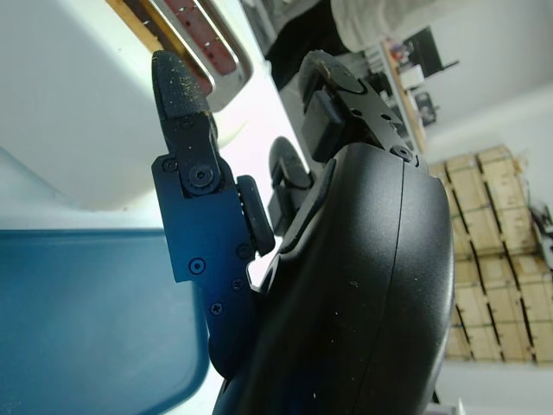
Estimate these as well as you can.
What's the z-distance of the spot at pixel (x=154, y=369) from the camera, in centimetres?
I'd estimate 24 cm.
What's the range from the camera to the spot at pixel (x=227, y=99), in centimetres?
Around 16 cm.
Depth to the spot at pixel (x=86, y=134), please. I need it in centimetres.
Around 16 cm.
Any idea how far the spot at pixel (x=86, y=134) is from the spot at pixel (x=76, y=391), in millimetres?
My estimate is 187 mm.
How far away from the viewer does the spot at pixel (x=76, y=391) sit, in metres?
Roughly 0.19 m from the viewpoint.
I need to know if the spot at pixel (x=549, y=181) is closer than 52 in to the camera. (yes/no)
No
